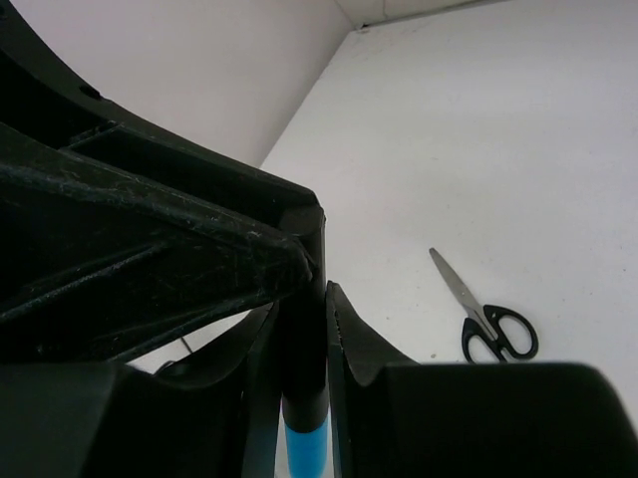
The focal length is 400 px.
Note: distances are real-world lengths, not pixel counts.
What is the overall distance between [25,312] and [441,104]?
0.550 m

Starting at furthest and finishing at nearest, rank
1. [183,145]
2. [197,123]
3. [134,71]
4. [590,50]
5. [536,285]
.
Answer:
1. [197,123]
2. [134,71]
3. [590,50]
4. [536,285]
5. [183,145]

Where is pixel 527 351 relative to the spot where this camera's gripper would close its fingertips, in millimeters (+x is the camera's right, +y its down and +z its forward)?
(182, 74, 184)

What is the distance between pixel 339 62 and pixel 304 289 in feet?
2.541

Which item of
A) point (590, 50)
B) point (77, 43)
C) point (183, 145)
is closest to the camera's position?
point (183, 145)

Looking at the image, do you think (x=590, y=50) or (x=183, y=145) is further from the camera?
(x=590, y=50)

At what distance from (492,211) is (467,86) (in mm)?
210

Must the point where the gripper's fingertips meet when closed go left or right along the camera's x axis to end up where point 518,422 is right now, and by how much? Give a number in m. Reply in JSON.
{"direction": "right", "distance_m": 0.021}

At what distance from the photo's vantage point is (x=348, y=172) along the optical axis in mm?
605

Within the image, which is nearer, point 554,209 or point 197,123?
point 554,209

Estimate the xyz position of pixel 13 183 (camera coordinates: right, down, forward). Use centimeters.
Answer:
(-6.4, -1.2, 8.1)

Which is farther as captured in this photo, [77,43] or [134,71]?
[134,71]

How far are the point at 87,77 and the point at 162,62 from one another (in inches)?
4.86

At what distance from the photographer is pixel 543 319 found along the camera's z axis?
1.106ft

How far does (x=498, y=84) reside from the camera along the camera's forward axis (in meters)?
0.492

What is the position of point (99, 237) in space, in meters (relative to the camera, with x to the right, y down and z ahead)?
(-0.052, -0.001, 0.092)

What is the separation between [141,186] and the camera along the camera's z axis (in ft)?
0.296

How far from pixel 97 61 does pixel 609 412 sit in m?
0.764

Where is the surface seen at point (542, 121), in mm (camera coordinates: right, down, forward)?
(243, -131, 427)

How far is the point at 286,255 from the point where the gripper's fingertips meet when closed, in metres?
0.056

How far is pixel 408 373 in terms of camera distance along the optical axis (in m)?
0.034

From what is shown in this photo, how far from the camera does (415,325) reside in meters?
0.413

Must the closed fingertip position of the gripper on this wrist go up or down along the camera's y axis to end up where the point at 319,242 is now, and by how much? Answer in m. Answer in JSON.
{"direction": "up", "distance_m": 0.019}

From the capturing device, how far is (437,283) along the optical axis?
1.379 ft

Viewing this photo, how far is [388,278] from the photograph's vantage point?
0.464 metres

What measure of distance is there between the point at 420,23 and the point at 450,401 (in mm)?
764

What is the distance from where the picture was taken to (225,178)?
0.116m
